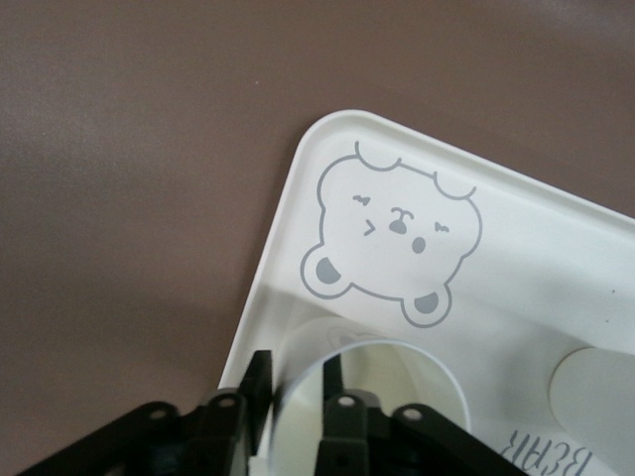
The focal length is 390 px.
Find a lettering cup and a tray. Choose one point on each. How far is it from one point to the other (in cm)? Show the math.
Lettering cup: pixel (591, 391), depth ≈ 21.6 cm
Tray: pixel (404, 235), depth ≈ 22.0 cm
Offset across the image ≈ 13.8 cm
Depth offset = 22.0 − 21.6 = 0.4 cm
Total distance = √(offset across the image² + depth offset²) = √(13.8² + 0.4²) = 13.8 cm
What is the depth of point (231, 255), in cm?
20.9
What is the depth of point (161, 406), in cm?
11.5
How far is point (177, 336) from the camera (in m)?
0.20
